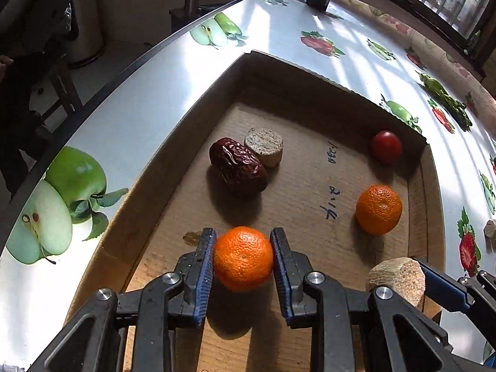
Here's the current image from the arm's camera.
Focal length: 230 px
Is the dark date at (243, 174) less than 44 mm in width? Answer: yes
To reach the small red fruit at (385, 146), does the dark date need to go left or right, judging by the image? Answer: right
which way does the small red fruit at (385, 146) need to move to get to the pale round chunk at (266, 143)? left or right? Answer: left
